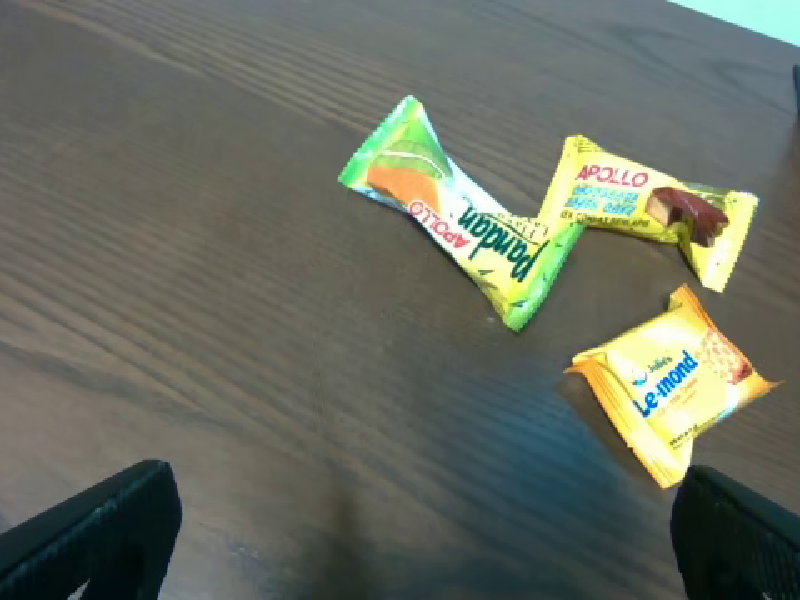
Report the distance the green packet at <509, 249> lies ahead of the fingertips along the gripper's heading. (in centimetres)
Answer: around 15.5 centimetres
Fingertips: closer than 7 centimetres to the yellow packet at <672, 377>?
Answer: no
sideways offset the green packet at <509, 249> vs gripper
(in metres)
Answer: 0.038 metres to the right
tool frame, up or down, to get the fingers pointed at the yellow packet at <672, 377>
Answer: down
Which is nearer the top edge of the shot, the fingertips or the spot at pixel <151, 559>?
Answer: the fingertips
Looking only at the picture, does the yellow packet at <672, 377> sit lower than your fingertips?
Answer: no
